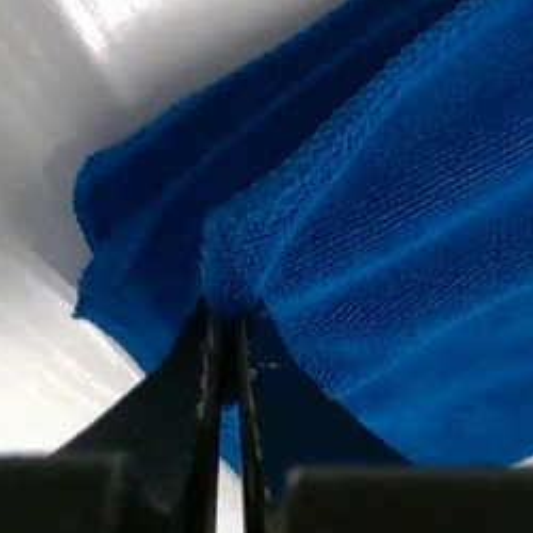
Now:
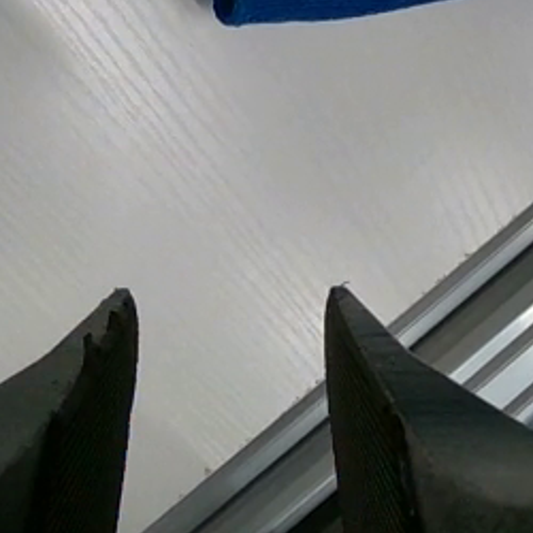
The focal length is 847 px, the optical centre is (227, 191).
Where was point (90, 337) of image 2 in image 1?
on the gripper
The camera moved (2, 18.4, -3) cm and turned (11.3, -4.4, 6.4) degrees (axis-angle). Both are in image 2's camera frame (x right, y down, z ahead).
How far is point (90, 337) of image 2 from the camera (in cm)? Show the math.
Same point in image 1: it moves with the camera, so can't triangulate
Depth ≈ 12.1 cm
